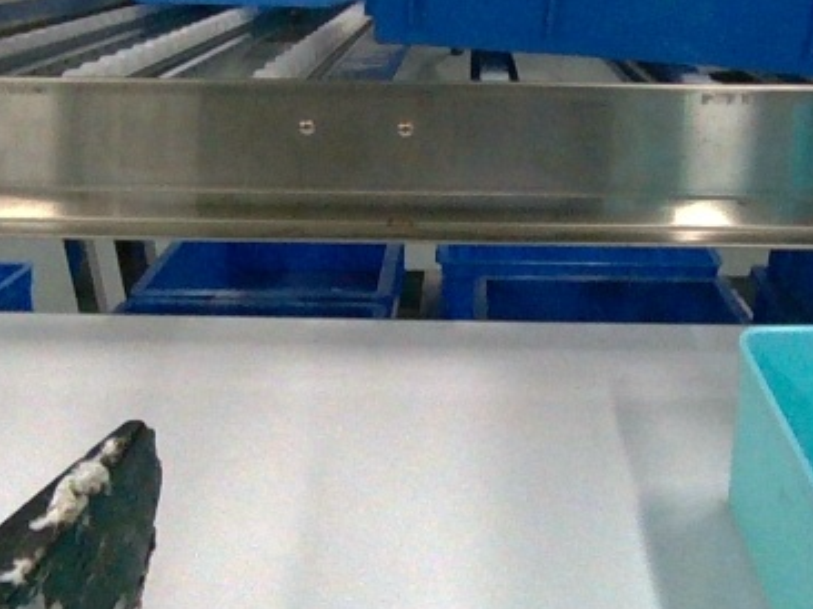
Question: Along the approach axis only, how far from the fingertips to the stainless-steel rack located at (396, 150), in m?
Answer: 0.407 metres

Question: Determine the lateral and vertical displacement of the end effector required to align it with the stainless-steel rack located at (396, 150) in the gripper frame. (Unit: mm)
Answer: left: 42 millimetres / down: 148 millimetres

